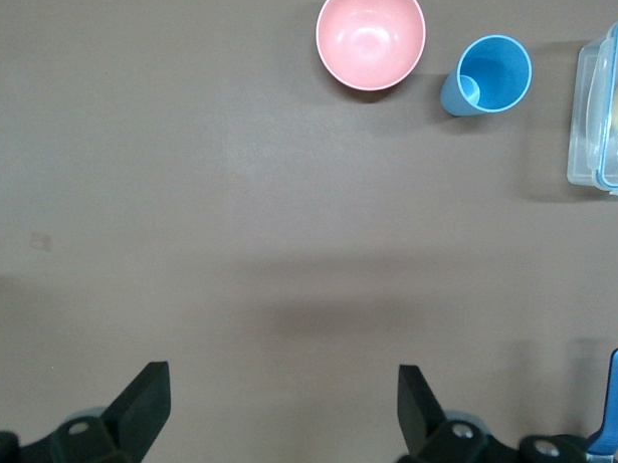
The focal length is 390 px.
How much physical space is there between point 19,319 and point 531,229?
2.521ft

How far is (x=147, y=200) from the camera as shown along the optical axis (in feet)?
1.836

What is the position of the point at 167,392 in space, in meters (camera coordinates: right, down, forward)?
(-0.054, 0.061, 0.148)

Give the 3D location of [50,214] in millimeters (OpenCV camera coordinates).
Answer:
(-376, -25, 565)

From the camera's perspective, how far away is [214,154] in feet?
1.804

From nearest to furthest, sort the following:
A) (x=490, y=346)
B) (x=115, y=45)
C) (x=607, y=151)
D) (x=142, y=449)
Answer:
1. (x=142, y=449)
2. (x=607, y=151)
3. (x=115, y=45)
4. (x=490, y=346)

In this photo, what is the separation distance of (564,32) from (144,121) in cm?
59.1

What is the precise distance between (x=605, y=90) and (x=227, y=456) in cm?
73.4

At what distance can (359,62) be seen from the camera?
0.521m

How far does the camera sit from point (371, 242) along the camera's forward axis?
1.835 ft

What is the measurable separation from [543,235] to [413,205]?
0.194 m

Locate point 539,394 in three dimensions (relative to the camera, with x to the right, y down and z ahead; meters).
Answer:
(0.349, 0.247, 0.580)

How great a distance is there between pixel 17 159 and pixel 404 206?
1.831 feet

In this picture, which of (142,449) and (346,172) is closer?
(142,449)

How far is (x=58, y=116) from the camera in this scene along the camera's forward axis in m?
0.549

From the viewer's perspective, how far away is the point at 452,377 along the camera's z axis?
580mm

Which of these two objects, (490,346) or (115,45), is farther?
(490,346)

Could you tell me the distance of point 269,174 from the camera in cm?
55.1

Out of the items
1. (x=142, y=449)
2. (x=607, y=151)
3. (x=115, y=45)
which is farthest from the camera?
(x=115, y=45)

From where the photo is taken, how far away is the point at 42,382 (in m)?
0.596

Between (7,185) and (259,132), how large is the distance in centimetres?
37.5

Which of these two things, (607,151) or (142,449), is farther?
(607,151)

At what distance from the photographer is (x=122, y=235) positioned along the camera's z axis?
56.6cm
